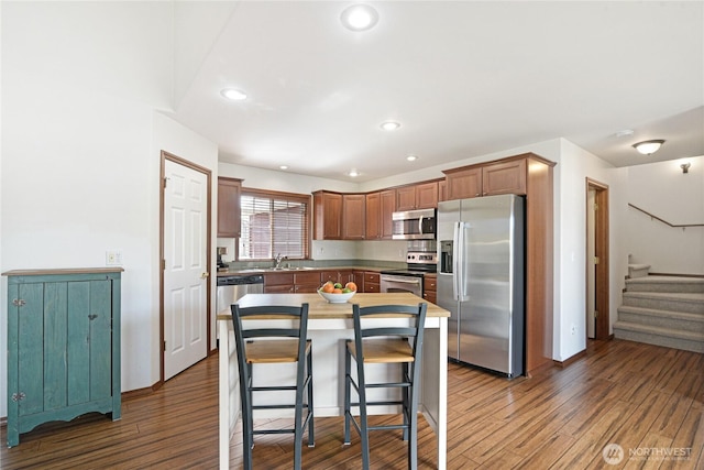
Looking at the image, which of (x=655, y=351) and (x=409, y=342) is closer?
(x=409, y=342)

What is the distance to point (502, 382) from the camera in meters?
3.36

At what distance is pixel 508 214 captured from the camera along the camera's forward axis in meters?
3.44

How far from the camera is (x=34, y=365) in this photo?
229 cm

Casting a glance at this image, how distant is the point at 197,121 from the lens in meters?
3.33

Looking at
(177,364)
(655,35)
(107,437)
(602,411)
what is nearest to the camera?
(655,35)

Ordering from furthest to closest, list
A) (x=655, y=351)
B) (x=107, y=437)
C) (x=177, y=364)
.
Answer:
(x=655, y=351) → (x=177, y=364) → (x=107, y=437)

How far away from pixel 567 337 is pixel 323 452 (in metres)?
3.18

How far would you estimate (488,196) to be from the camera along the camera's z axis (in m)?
3.67

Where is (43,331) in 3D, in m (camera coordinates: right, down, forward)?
(-2.13, 0.67, 2.31)

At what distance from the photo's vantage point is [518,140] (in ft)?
12.5

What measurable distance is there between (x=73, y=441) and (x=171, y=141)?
8.29 feet

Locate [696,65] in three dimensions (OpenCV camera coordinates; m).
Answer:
(2.29, -1.12, 2.23)

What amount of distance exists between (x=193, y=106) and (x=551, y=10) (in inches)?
108

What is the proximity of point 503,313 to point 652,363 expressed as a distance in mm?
2073

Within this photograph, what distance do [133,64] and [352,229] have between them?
12.9 feet

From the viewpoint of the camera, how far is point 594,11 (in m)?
1.74

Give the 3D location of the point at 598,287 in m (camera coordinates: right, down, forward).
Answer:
(3.58, 0.76, 4.87)

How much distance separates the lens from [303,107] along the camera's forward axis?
2.95 m

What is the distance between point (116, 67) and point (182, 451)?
3042mm

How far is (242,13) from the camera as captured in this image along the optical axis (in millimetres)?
1794

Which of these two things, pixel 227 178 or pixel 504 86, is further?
pixel 227 178

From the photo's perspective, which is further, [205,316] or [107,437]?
[205,316]
